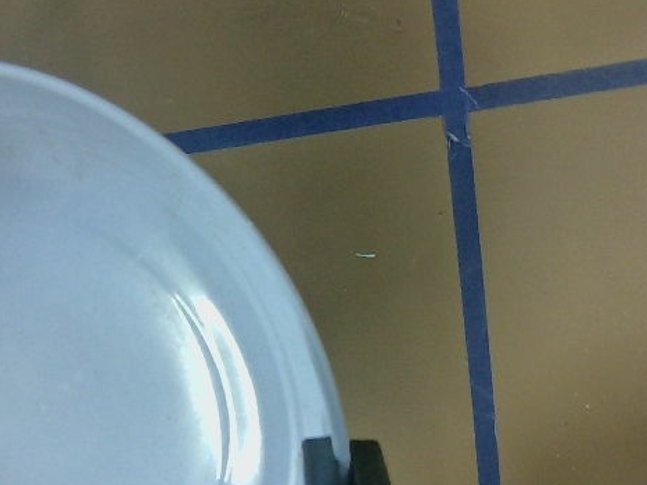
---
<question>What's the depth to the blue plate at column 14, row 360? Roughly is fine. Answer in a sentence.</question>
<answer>From the viewpoint of this photo, the blue plate at column 14, row 360 is 18 centimetres away.</answer>
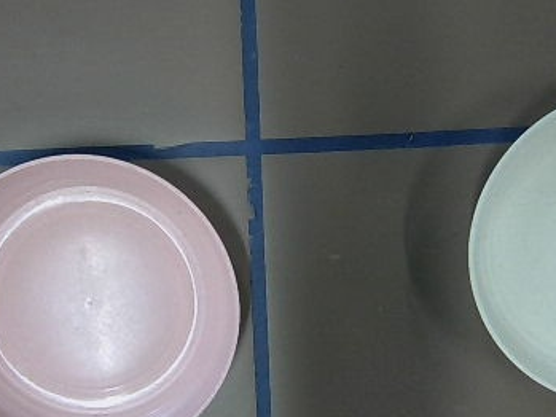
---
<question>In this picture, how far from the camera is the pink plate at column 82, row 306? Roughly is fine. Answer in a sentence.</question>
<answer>The pink plate at column 82, row 306 sits 49 centimetres from the camera.</answer>
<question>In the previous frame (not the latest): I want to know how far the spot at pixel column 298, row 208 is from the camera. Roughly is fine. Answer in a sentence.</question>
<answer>The distance from the camera to the spot at pixel column 298, row 208 is 27 centimetres.</answer>
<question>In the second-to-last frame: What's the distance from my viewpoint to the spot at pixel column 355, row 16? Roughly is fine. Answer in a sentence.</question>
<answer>As far as I can tell, the spot at pixel column 355, row 16 is 25 centimetres from the camera.</answer>
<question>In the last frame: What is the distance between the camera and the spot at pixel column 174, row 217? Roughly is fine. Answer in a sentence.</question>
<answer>The depth at the spot at pixel column 174, row 217 is 48 centimetres.</answer>
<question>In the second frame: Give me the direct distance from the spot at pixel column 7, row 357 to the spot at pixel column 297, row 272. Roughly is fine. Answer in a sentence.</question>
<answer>The Euclidean distance from the spot at pixel column 7, row 357 to the spot at pixel column 297, row 272 measures 20 centimetres.</answer>
